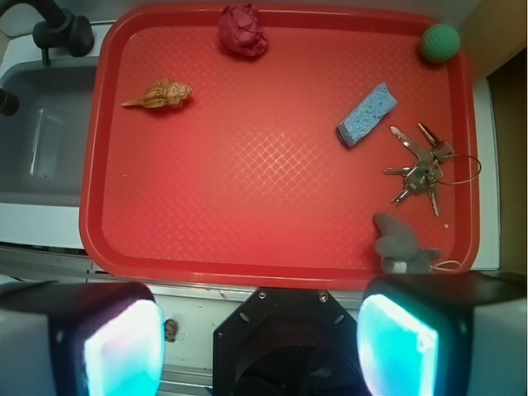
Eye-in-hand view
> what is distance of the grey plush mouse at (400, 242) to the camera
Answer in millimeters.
251
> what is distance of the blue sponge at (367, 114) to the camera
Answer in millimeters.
284
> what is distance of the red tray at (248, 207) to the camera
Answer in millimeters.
299
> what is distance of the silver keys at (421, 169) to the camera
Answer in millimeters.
292
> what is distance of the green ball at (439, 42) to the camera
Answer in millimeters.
283
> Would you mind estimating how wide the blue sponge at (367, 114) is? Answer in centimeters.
3.0
